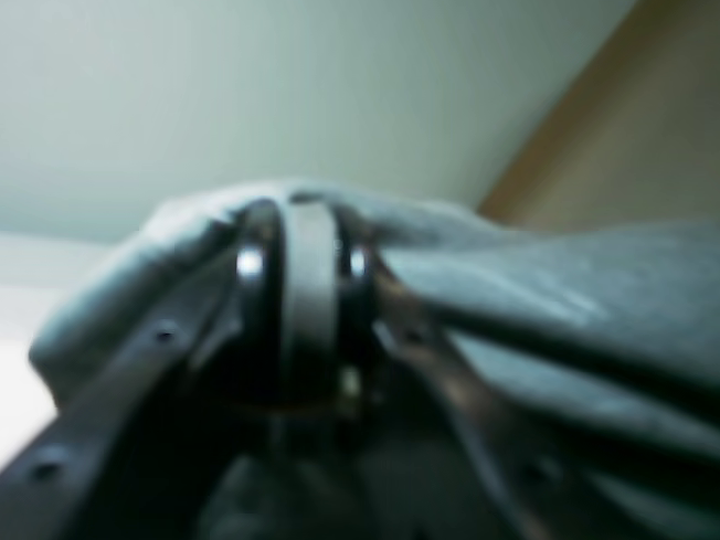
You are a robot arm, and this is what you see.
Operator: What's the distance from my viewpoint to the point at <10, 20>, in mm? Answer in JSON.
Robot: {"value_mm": 413}
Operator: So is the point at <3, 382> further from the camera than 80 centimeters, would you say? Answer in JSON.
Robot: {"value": false}
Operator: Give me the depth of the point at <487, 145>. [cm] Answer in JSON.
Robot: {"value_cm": 62}
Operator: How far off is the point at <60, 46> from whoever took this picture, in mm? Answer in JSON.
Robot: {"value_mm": 437}
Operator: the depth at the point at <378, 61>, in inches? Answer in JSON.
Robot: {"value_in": 21}
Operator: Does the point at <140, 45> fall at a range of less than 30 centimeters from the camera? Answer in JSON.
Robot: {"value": false}
